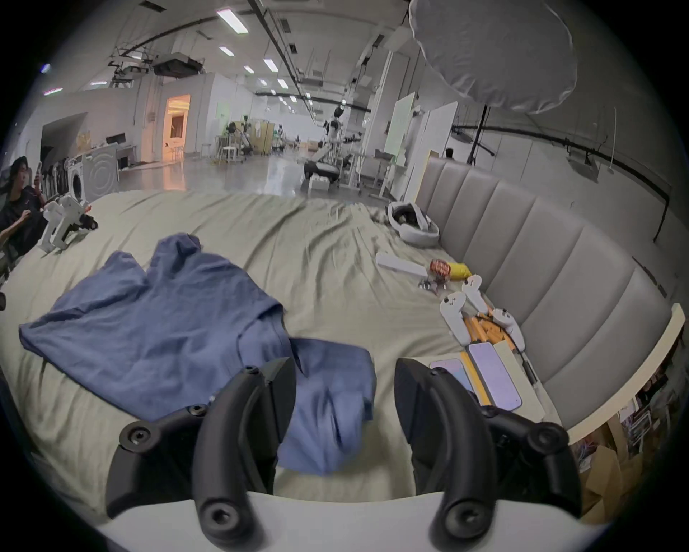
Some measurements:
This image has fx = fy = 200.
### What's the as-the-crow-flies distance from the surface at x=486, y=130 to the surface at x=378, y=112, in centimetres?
about 486.4 cm

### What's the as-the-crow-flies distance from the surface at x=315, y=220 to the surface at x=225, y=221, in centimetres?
about 30.0 cm

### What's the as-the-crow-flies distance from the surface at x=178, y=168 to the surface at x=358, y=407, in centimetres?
about 601.4 cm

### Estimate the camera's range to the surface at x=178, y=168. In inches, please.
about 138.1 in

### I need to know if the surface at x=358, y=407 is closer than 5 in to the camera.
no

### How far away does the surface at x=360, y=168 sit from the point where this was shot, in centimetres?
about 409.0 cm

